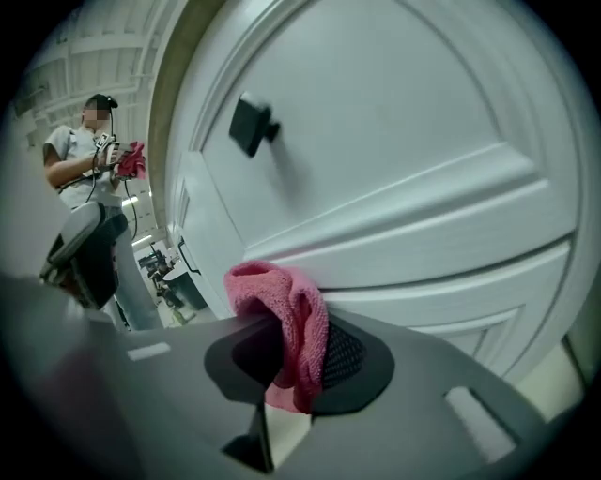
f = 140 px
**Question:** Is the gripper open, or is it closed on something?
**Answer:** The gripper is closed on a piece of fabric.

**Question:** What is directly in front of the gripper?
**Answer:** There is a white panelled cabinet front with a dark knob in front of the gripper.

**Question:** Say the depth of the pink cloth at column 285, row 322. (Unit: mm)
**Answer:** 82 millimetres

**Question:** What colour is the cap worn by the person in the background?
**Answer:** The person's cap is black.

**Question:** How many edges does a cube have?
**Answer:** Twelve edges

